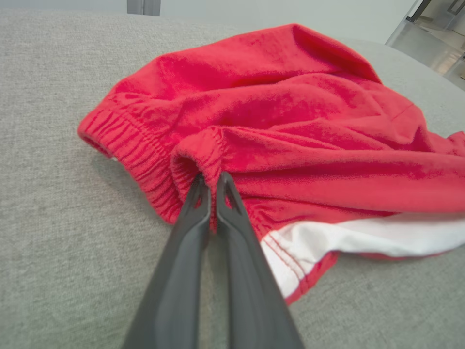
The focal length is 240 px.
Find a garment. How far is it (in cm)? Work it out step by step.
Position in the image: (265, 105)
Endpoints: (147, 64), (439, 252)
Size in the image = √((439 − 147)² + (252 − 64)²) = 347 px
Physical size ≈ 20.5 cm
Depth = focal length × physical size ÷ size in the image = 240 × 20.5 ÷ 347 = 14.2 cm
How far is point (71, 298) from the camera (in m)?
0.086
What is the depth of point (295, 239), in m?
0.106
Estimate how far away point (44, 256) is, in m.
0.092
